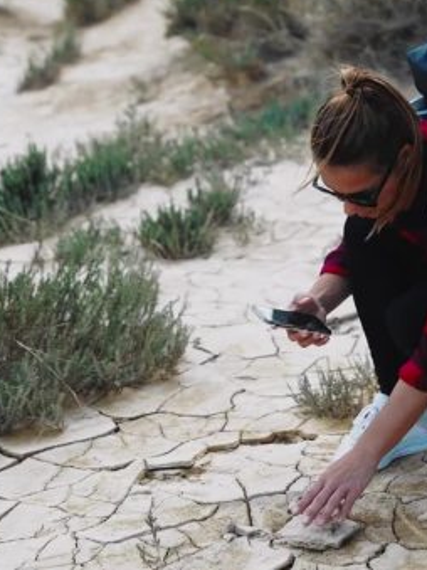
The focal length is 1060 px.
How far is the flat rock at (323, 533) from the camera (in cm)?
243.9
